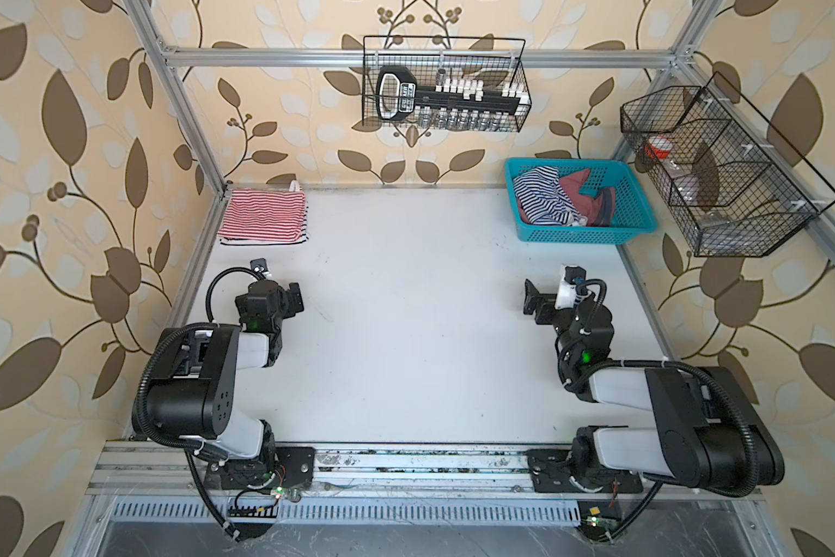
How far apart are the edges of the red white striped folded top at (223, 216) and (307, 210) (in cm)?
23.3
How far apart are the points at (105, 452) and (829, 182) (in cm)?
132.0
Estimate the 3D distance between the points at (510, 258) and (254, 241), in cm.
68.8
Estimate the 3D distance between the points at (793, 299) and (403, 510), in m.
0.77
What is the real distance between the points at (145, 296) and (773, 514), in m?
1.31
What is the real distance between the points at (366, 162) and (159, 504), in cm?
91.2
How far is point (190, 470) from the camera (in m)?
0.74
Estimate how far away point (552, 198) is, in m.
1.10
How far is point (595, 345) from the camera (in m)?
0.69
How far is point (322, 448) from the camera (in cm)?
79.1
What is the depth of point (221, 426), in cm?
46.7
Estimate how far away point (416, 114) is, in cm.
88.6
